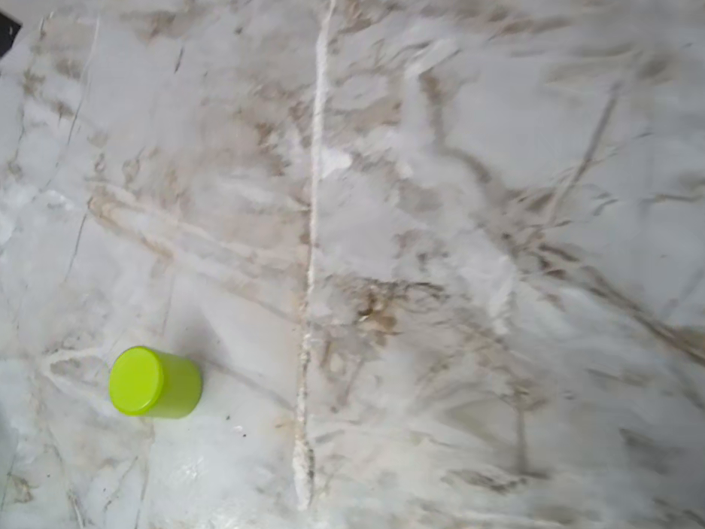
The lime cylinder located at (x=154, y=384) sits 8.6in from the camera.
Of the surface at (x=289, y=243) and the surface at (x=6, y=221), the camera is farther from the surface at (x=6, y=221).
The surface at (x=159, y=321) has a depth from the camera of 10.7in.
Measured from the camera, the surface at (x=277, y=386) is 9.6in away.
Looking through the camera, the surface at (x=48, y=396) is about 10.7in away.
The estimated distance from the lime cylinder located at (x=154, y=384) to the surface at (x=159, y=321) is 2.3in.
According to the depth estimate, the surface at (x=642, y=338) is 8.6in from the camera.
